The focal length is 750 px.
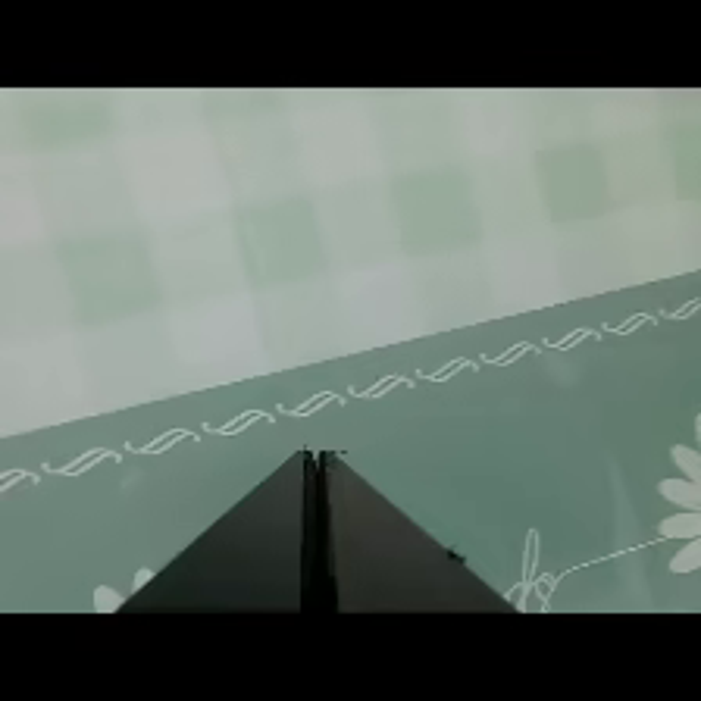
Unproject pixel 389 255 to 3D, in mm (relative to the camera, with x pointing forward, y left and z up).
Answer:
(360, -30, 52)

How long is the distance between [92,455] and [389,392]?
138mm

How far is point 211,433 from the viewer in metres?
0.337

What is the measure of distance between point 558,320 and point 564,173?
0.249ft

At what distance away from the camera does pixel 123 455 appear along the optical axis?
32.8 centimetres

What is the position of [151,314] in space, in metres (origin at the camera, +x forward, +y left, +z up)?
(0.331, 0.077, 0.021)

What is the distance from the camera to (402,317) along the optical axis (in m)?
0.361

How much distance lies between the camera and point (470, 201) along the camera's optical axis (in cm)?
37.2

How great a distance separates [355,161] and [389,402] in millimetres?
116

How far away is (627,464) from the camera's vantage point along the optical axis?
39.0 centimetres

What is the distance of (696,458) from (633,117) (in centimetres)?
18.4

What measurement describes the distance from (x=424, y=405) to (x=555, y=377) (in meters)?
0.072

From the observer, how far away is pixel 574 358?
384 mm

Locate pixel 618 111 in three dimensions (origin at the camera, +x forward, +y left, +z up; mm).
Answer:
(394, -153, 132)

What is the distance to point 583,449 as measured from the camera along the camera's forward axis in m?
0.384

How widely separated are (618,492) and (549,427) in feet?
0.172

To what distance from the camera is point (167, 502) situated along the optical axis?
1.089 feet

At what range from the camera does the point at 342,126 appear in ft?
1.168
